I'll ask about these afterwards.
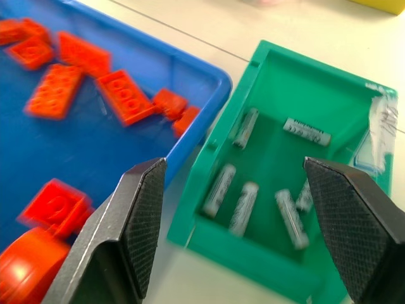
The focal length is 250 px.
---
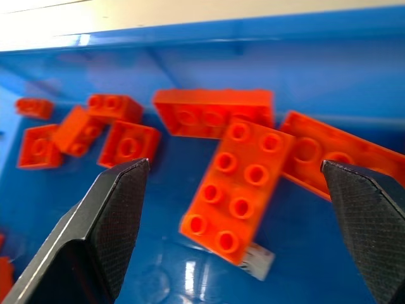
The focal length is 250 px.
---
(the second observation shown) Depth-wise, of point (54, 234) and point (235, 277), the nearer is point (54, 234).
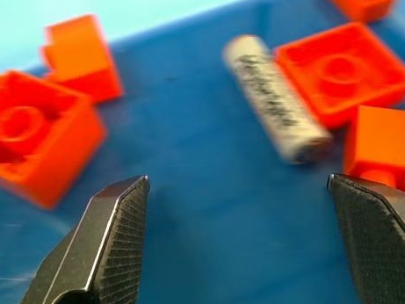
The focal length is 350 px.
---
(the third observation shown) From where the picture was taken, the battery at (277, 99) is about 113 mm away.
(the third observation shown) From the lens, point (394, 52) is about 138 mm away.
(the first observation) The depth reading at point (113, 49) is 253 mm.
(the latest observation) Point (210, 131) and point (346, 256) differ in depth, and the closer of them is point (346, 256).
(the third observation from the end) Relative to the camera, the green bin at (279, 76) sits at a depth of 234 mm.
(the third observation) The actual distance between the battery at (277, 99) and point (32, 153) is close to 79 mm.
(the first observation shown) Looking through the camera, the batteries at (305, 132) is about 258 mm away.
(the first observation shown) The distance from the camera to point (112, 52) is 256 mm.
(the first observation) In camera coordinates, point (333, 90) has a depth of 216 mm.
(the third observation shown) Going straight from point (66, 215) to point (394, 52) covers 135 mm.
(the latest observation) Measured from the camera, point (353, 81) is 114 mm away.
